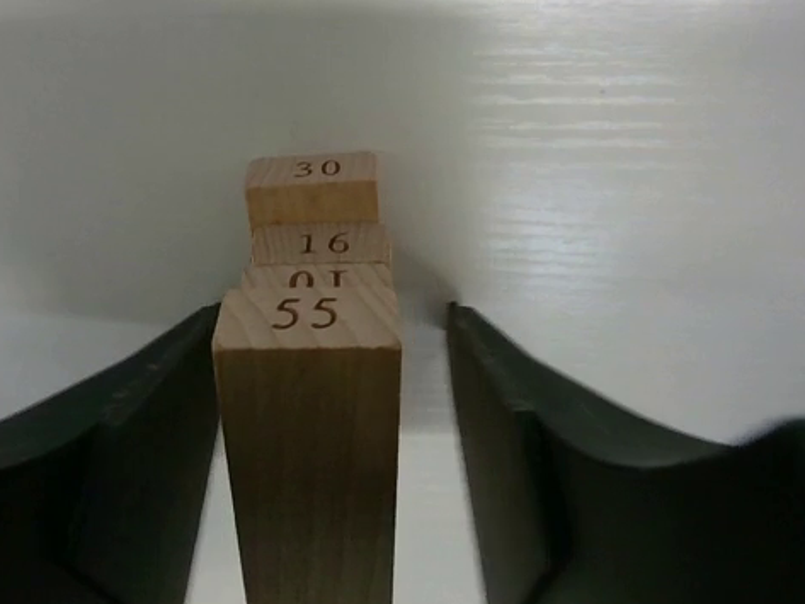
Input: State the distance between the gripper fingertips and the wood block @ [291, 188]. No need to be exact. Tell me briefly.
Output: Something like 4 cm.
